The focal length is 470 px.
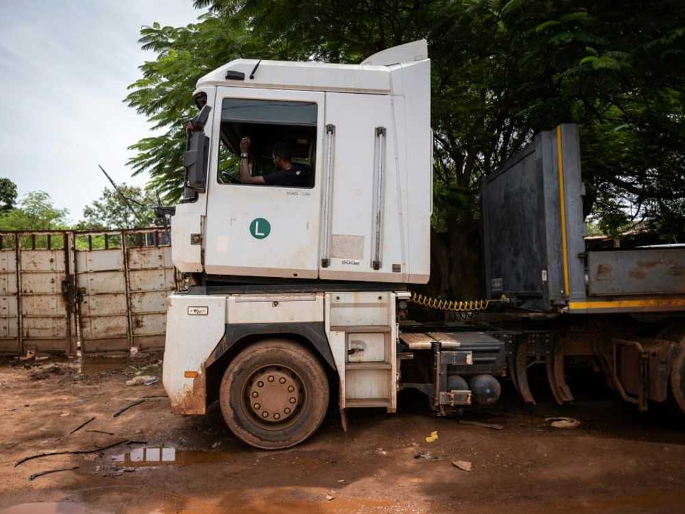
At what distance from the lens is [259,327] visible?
4199 mm

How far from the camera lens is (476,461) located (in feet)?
13.2

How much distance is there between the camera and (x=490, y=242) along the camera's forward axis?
19.5 feet

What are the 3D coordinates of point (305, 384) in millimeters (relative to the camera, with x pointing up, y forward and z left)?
(-1149, 4232, 335)

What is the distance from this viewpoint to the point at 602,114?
7005 mm

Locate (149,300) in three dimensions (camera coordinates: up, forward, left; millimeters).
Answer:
(-839, 9144, 3750)

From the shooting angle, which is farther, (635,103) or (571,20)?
(635,103)

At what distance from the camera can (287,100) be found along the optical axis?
4275 mm

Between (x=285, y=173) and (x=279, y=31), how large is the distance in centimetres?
288

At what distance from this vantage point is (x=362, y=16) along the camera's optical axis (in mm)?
6600

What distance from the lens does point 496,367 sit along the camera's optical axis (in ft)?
14.9

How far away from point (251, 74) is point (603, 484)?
14.6 ft

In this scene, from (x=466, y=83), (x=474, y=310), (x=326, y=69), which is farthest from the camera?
(x=466, y=83)

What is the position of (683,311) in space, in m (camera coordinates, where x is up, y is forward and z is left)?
(-0.54, 4.69, -3.39)

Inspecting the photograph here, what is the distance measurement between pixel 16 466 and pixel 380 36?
6612 mm

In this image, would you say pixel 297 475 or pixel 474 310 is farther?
pixel 474 310

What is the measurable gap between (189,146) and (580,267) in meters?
3.76

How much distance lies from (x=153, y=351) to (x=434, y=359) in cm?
653

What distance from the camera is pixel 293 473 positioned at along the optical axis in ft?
12.8

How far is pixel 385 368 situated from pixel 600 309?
2.11 meters

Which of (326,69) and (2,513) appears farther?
(326,69)

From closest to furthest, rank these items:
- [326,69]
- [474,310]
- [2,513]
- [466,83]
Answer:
1. [2,513]
2. [326,69]
3. [474,310]
4. [466,83]

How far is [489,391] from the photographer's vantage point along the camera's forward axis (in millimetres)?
4456
